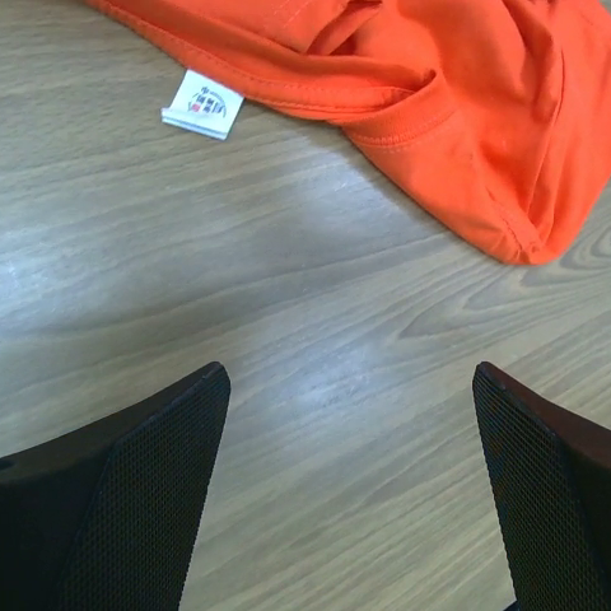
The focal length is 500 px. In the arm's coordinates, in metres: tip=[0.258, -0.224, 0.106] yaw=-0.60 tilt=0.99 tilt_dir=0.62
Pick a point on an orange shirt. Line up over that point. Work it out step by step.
Orange shirt: at (499, 108)
Where the gripper would land: (264, 357)
Error right in the image ≈ 0.120 m
Error up in the image ≈ 0.132 m
Image right, in the arm's axes = (cos(yaw), sin(yaw)) = (cos(-0.60), sin(-0.60)) = (0.825, -0.565)
Image up, in the arm's axes = (-sin(yaw), cos(yaw)) = (0.565, 0.825)
Move = error right × image right + error up × image up = 0.120 × (0.825, -0.565) + 0.132 × (0.565, 0.825) = (0.174, 0.041) m
New position = tip + move = (0.258, -0.224) + (0.174, 0.041) = (0.432, -0.183) m
Length of the move = √(0.174² + 0.041²) = 0.179 m
Lined up to begin with (within 0.02 m)? 0.179 ≥ 0.02, so no
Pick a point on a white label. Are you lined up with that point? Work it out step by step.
White label: at (205, 107)
Where the gripper would land: (264, 357)
Error right in the image ≈ -0.029 m
Error up in the image ≈ 0.108 m
Image right, in the arm's axes = (cos(yaw), sin(yaw)) = (cos(-0.60), sin(-0.60)) = (0.825, -0.565)
Image up, in the arm's axes = (-sin(yaw), cos(yaw)) = (0.565, 0.825)
Move = error right × image right + error up × image up = -0.029 × (0.825, -0.565) + 0.108 × (0.565, 0.825) = (0.037, 0.105) m
New position = tip + move = (0.258, -0.224) + (0.037, 0.105) = (0.295, -0.119) m
Length of the move = √(0.037² + 0.105²) = 0.111 m
Lined up (within 0.02 m)? 0.111 ≥ 0.02, so no
